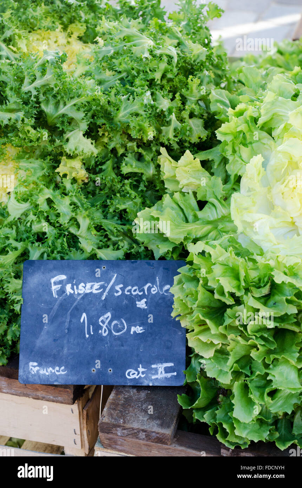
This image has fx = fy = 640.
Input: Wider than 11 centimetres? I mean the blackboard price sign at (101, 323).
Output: yes
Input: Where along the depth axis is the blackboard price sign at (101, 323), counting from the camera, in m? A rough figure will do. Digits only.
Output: 0.78
